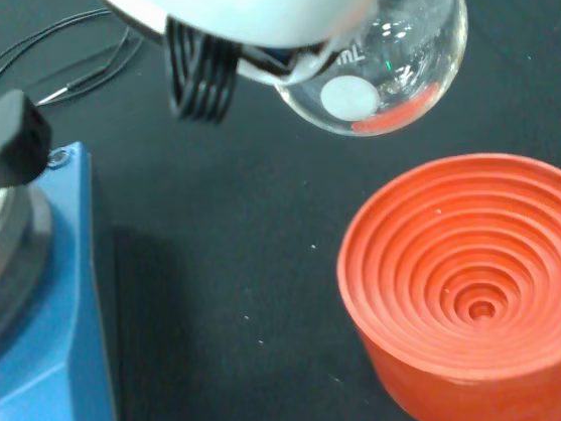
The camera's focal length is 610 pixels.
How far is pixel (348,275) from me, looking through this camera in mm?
The picture puts pixel (348,275) at a depth of 220 millimeters.
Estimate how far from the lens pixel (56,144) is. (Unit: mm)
Relative to the camera, pixel (56,144) sits at a depth of 443 millimeters.
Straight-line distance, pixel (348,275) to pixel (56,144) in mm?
Measured point to point, pixel (348,275) and pixel (56,144) are 297 millimeters apart.
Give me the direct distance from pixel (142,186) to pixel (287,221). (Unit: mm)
The segment joining pixel (142,186) and pixel (287,221) has a length of 107 millimeters.
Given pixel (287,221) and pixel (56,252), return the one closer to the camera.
When pixel (287,221) and pixel (56,252) are compared by distance to the camera, the closer is pixel (56,252).
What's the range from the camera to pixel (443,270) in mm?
From where the picture was taken, pixel (443,270) is about 242 millimeters away.
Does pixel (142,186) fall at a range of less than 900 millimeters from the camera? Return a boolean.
True
